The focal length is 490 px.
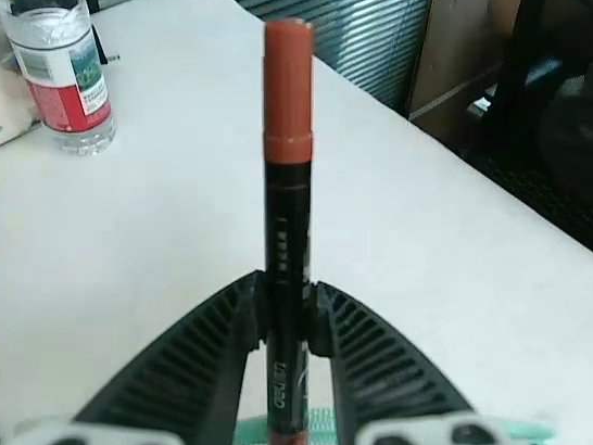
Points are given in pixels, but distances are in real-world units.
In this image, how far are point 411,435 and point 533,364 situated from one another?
1.213ft

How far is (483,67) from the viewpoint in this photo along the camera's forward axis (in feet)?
3.877

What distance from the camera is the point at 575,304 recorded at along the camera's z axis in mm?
431

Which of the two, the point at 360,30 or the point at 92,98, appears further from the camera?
the point at 360,30

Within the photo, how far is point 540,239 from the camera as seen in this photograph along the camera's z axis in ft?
1.548

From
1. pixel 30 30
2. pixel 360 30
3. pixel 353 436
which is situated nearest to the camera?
pixel 353 436

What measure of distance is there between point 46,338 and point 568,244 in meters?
0.466

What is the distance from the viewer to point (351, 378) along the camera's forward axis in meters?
0.096

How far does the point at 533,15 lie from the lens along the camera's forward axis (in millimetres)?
558

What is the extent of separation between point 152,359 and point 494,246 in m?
0.423

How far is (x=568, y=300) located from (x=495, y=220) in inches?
3.82

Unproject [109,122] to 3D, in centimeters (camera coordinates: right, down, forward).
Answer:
(-18.2, -9.8, 48.3)

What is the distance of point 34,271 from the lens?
406 millimetres

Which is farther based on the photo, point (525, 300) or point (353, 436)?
point (525, 300)

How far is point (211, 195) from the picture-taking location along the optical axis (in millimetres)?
469

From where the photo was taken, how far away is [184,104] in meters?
0.544

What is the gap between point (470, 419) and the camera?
0.263 feet

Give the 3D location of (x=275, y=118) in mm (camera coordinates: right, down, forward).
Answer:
(-5, -24, 112)

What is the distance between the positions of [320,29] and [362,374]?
1016mm

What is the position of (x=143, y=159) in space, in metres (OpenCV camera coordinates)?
(-0.151, -0.063, 0.491)

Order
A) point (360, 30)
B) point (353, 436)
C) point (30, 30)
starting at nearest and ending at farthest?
point (353, 436) → point (30, 30) → point (360, 30)

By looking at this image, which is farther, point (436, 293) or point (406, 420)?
point (436, 293)

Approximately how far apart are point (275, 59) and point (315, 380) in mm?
299
